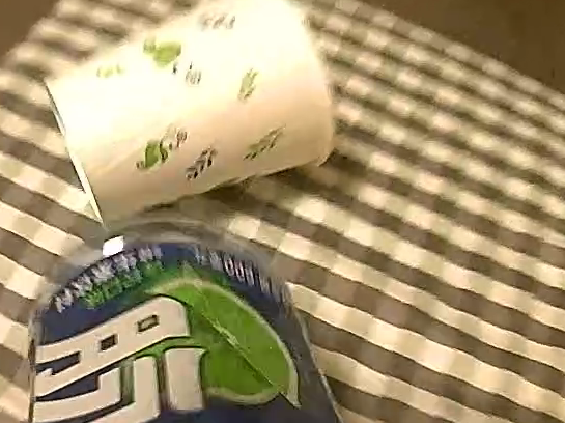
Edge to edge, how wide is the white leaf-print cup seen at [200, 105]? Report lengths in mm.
About 58 mm
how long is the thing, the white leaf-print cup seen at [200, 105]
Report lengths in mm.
About 84 mm
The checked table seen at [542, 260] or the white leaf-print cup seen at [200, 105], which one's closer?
The white leaf-print cup
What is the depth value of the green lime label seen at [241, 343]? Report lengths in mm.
About 113 mm
